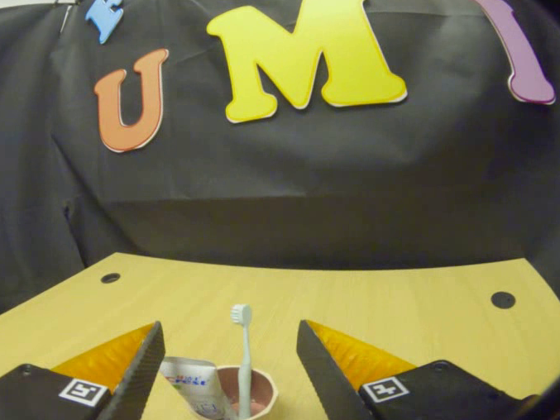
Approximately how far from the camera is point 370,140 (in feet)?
1.539

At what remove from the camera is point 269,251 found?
2.051ft

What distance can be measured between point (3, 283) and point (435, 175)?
4.119 ft

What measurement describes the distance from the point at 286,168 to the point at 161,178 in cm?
32.8

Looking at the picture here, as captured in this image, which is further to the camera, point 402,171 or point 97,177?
point 97,177

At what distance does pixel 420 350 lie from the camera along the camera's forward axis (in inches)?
11.05

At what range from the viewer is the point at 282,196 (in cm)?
56.4

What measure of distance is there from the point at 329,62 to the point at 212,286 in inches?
22.06

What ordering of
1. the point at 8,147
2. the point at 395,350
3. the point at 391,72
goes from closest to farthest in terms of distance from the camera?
the point at 395,350
the point at 391,72
the point at 8,147

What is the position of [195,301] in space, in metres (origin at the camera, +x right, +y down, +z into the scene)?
(-0.160, 0.203, 0.489)

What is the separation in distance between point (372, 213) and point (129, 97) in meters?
0.685

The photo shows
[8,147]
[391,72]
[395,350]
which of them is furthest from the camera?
[8,147]

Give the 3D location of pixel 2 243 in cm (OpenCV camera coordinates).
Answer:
(-86.6, 10.1, 51.3)

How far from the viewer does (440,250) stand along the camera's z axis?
1.605 ft

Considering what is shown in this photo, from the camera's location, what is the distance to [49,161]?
663 millimetres

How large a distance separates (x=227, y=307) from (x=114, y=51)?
83.5 cm

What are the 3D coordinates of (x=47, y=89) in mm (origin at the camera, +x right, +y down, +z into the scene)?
(-776, -525, 610)

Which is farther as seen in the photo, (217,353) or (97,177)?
(97,177)

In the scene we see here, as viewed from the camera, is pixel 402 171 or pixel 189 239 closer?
pixel 402 171

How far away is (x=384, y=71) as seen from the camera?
16.30 inches

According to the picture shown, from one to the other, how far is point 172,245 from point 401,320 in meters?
0.608

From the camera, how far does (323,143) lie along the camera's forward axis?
1.650 ft

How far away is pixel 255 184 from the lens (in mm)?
578
